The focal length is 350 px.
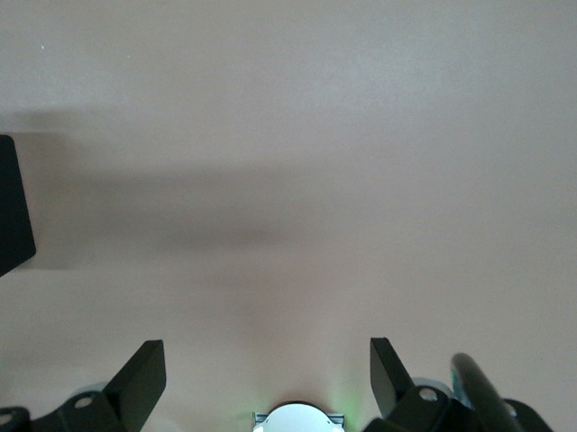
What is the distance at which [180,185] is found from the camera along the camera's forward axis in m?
0.593

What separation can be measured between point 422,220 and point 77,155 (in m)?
0.593

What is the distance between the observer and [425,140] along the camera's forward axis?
21.55 inches

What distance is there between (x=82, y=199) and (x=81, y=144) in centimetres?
9.7

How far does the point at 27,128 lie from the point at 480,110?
73.6 centimetres

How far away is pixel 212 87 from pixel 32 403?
0.777 m

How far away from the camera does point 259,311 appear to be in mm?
651

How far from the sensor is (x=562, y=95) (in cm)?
51.6

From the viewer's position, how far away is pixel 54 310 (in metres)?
0.680

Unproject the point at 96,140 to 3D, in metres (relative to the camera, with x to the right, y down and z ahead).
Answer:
(-0.327, -0.129, 0.581)

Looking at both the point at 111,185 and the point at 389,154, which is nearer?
the point at 389,154

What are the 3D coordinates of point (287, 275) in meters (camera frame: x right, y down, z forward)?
(-0.007, 0.105, 0.627)

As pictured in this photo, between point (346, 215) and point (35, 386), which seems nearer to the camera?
point (346, 215)

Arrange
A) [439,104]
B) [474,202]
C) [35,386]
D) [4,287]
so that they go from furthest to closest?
1. [35,386]
2. [4,287]
3. [474,202]
4. [439,104]

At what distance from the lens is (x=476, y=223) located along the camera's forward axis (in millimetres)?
578

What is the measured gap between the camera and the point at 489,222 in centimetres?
57.7

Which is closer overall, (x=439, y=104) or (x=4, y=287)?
(x=439, y=104)

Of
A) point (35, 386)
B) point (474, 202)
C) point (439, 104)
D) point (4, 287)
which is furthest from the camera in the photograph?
point (35, 386)

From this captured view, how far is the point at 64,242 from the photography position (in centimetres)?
63.7

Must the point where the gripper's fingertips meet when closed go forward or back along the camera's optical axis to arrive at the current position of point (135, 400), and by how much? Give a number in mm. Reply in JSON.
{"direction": "back", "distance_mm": 42}

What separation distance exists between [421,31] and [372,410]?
2.266ft

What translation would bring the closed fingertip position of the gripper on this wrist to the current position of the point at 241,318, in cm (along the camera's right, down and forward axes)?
(-8.3, 13.1, 49.4)

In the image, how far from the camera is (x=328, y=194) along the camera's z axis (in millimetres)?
581

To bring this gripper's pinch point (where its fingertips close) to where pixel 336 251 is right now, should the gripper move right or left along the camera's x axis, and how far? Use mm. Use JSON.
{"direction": "right", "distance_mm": 91}

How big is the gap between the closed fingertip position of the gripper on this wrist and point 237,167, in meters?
0.445

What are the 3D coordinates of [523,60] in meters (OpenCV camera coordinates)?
(0.341, -0.230, 0.507)

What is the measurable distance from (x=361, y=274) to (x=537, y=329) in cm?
33.9
